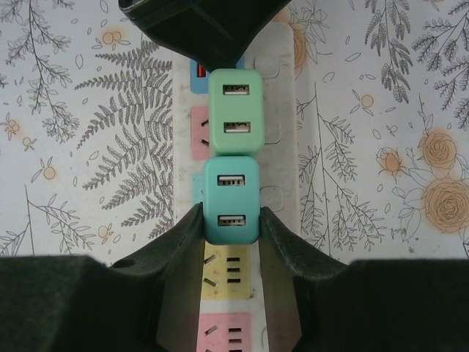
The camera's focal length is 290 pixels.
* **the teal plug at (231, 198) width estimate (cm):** 2.5
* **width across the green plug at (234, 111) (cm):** 2.5
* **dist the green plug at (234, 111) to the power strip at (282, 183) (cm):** 6.5
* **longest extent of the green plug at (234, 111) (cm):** 4.0
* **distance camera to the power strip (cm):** 17.8
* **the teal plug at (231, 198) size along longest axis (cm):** 3.9
